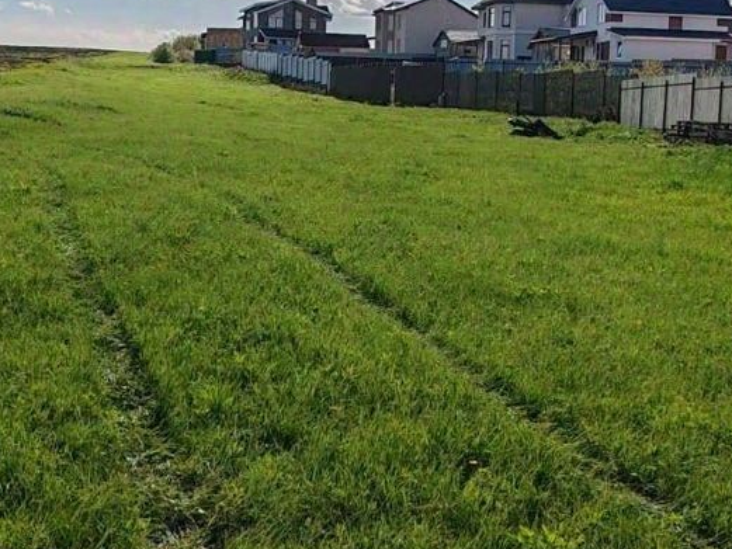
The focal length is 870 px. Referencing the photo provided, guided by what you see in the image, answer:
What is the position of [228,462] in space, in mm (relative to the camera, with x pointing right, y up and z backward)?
(-756, -996, -4708)

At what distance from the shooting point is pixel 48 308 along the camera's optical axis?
686cm

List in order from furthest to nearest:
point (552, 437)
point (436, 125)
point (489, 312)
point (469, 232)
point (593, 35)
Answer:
point (593, 35), point (436, 125), point (469, 232), point (489, 312), point (552, 437)

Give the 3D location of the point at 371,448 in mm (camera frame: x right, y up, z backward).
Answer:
(9, -950, -4943)

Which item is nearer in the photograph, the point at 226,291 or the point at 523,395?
the point at 523,395

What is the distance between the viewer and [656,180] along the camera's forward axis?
16257 millimetres

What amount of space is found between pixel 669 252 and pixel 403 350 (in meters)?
5.09

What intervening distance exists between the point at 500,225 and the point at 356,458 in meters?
6.96

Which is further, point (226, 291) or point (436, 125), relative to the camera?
point (436, 125)

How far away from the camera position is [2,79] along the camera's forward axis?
3718 cm

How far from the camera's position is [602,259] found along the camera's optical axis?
9790 millimetres

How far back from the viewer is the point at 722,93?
25.9 m

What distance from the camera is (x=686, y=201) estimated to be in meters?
14.2

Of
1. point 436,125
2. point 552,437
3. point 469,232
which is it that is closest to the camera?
point 552,437

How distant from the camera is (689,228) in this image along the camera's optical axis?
39.4ft

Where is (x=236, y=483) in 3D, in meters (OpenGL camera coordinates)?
(-0.67, -1.05, -4.47)

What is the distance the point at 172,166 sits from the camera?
49.8 feet

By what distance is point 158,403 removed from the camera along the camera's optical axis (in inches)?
212

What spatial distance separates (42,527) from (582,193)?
11903 millimetres

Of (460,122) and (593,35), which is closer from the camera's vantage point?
(460,122)

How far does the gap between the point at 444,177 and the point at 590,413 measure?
10138mm

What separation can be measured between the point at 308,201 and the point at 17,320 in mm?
6296

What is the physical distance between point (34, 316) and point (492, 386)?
11.6ft
